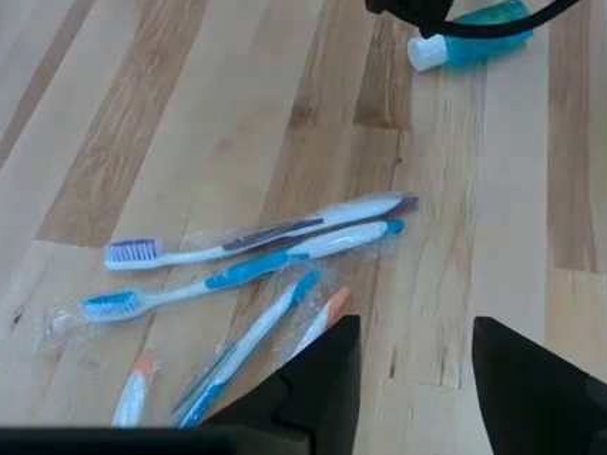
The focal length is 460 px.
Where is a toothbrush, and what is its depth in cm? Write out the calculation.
Location: (118, 305)
Endpoints: (84, 315), (403, 228)
Span in pixels = sqrt((403 - 84)^2 + (315 - 228)^2) = 331 px
Real span ≈ 18.4 cm
Distance from the camera = focal length * real span / span in pixels = 460 * 18.4 / 331 = 25.6 cm
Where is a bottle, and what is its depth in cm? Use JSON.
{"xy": [435, 52], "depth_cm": 32.0}
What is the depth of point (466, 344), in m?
0.256
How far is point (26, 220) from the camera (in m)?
0.286
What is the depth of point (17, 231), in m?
0.282
